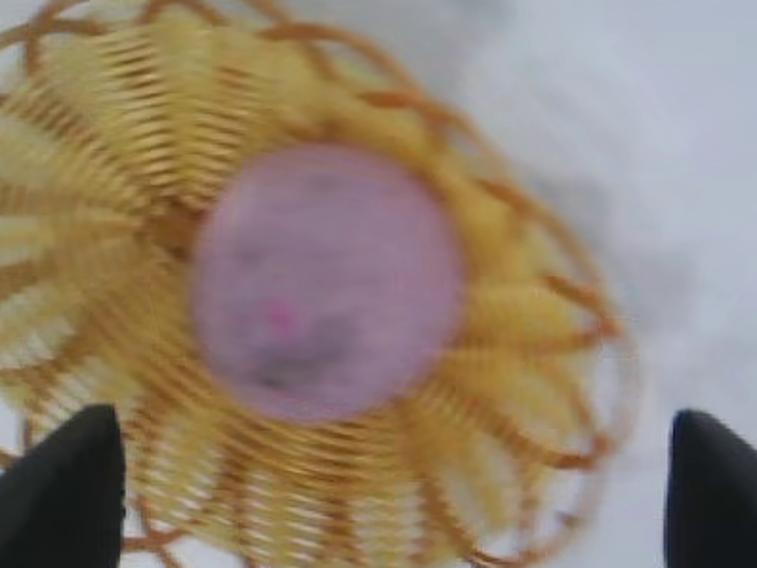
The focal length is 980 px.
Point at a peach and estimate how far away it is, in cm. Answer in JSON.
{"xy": [328, 283], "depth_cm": 24.2}
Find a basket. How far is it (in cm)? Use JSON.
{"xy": [14, 248], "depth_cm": 25.9}
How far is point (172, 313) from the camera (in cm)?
26.1
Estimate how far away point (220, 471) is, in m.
0.26
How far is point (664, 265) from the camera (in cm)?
27.3
